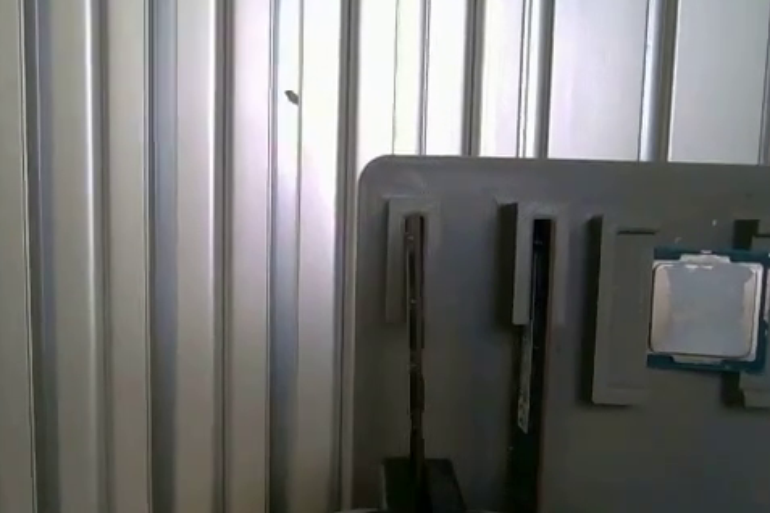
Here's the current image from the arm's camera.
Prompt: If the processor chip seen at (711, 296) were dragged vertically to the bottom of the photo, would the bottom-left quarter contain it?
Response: No.

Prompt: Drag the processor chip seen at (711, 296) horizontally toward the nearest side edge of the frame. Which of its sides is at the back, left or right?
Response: Left.

